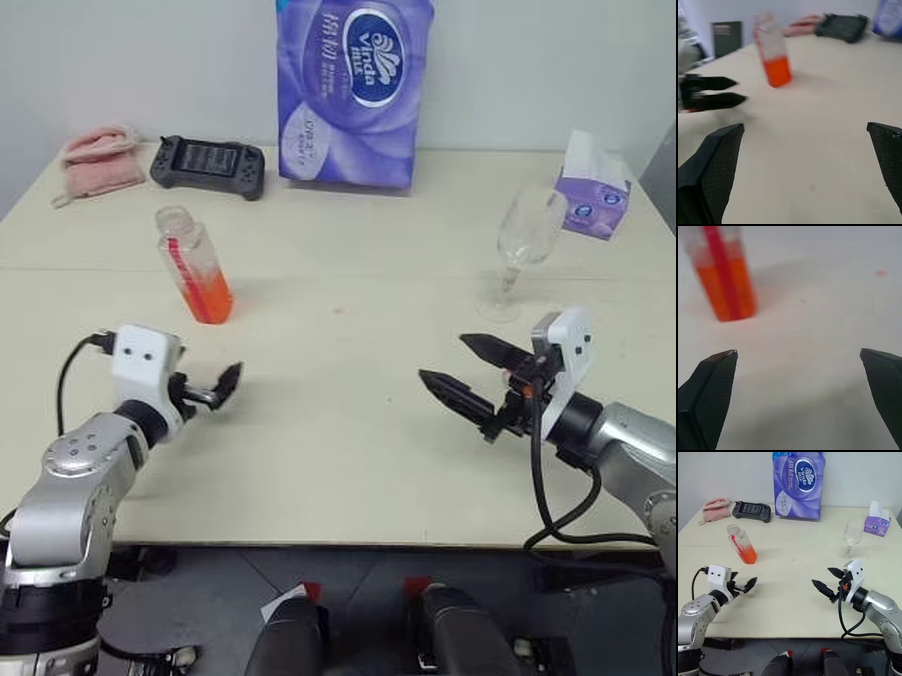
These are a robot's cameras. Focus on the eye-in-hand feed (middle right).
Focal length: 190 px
(1) distance camera the tabletop seen at (878, 272)
Report lengths in millimetres. Digits only.
Solution: 237
(2) Tell me if the point at (796, 439) is farther away than the point at (729, 291). Write 1 for yes and 0 for no.
Solution: 0
(3) Which one is closer to the lens, the point at (706, 252) or the point at (749, 299), in this image?
Solution: point at (706, 252)
(4) Estimate depth: the point at (722, 378). Report lengths in millimetres. Digits only.
Solution: 80
(5) Straight-line distance, the point at (885, 419) to the tabletop seen at (878, 272) in millimetres? Digits only.
Solution: 210
(6) Let me know the depth of the point at (885, 419). Report lengths in millimetres. Digits only.
Solution: 80
(7) Let me know the depth of the point at (694, 392). Report lengths in millimetres. Digits only.
Solution: 62
